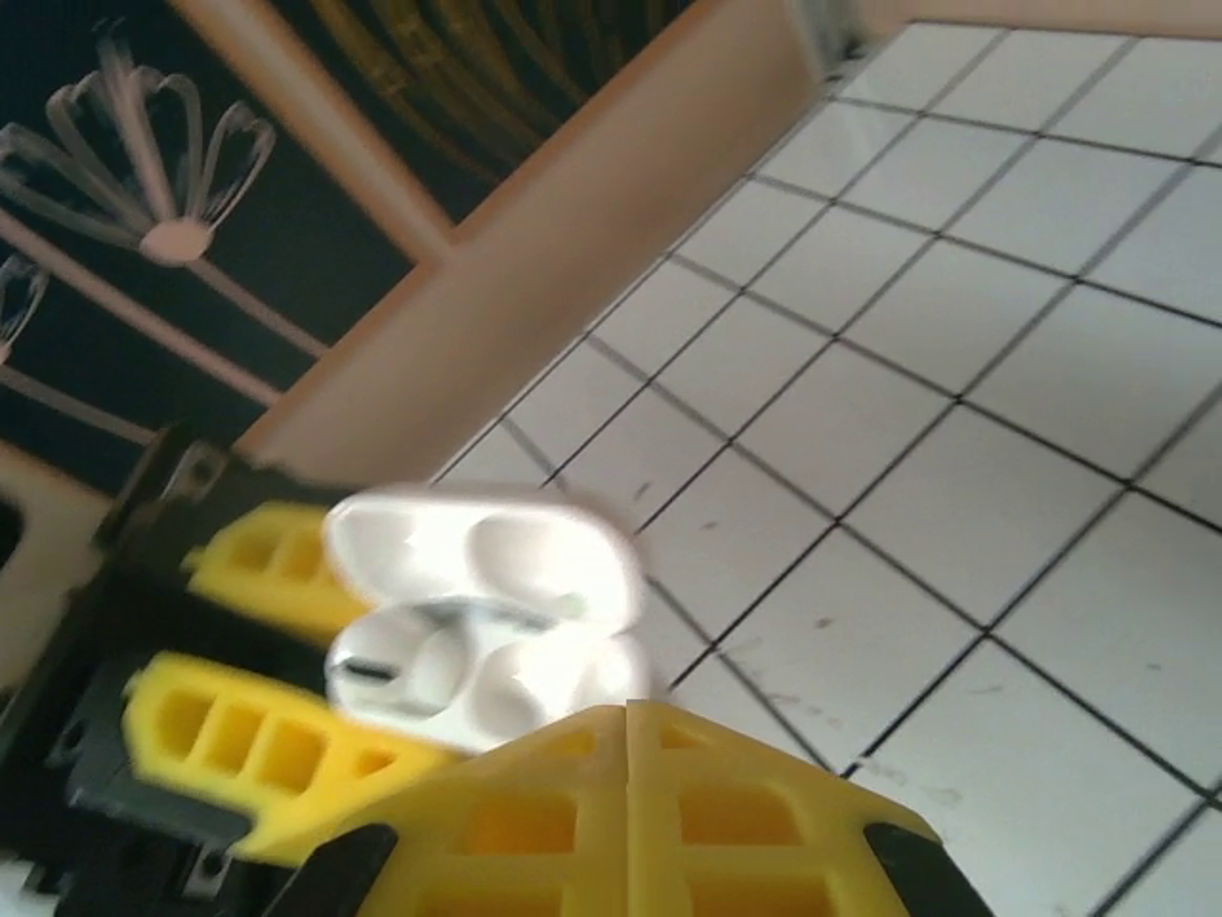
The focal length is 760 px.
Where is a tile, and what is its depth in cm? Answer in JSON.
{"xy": [982, 505], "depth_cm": 39.2}
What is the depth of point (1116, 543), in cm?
35.0
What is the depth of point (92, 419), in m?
0.557
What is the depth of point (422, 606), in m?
0.128
